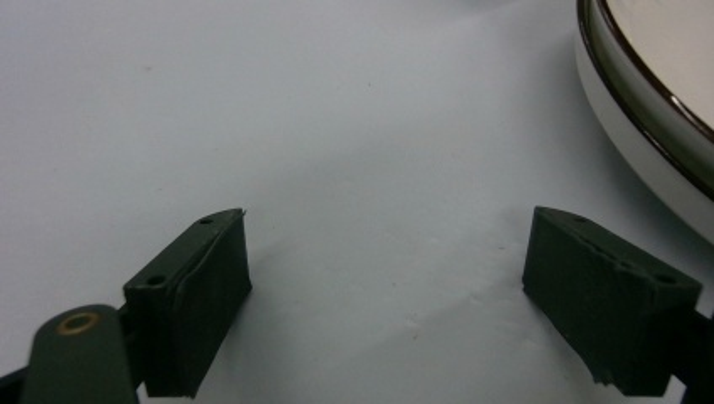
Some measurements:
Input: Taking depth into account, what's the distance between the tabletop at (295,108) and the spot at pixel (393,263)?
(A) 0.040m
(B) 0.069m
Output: B
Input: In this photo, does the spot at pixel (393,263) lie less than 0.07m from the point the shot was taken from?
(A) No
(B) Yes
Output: A
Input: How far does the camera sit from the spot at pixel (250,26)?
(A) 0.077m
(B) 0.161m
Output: B
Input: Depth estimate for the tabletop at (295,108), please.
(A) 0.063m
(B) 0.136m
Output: B
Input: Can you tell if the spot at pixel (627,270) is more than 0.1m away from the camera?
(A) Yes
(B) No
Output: B
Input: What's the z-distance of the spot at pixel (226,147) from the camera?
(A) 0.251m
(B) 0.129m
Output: B
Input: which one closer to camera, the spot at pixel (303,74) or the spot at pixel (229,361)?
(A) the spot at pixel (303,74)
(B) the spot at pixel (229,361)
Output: B
